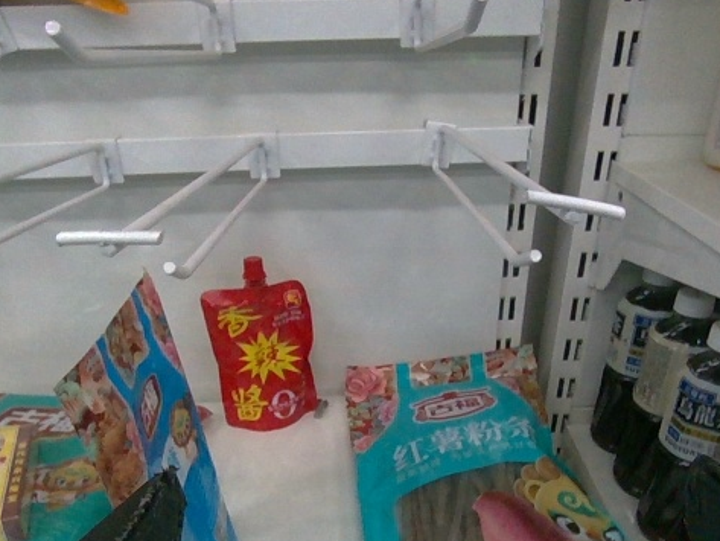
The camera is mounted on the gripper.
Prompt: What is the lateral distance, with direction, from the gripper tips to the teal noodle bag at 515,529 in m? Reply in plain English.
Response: 0.092 metres right to line up with the teal noodle bag at 515,529.

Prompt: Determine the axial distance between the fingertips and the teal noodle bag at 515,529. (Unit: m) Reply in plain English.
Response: Approx. 0.231 metres.

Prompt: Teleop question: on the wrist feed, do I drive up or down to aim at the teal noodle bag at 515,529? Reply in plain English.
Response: Down, in the image.

